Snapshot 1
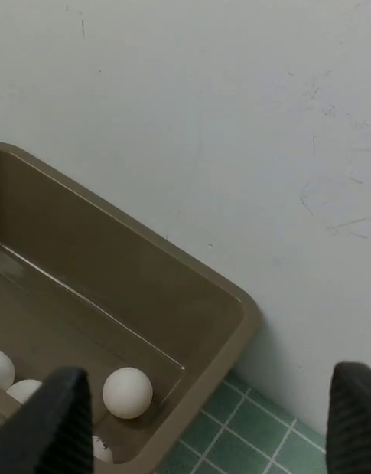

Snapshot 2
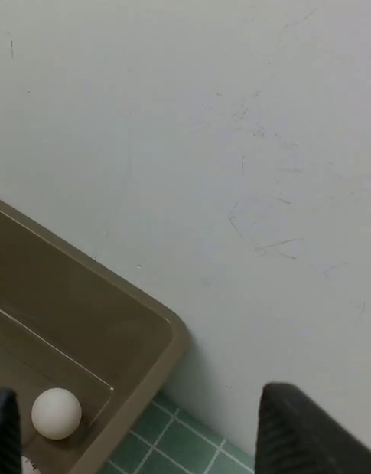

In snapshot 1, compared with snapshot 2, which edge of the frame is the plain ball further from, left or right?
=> left
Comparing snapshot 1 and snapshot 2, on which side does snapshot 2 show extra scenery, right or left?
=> right
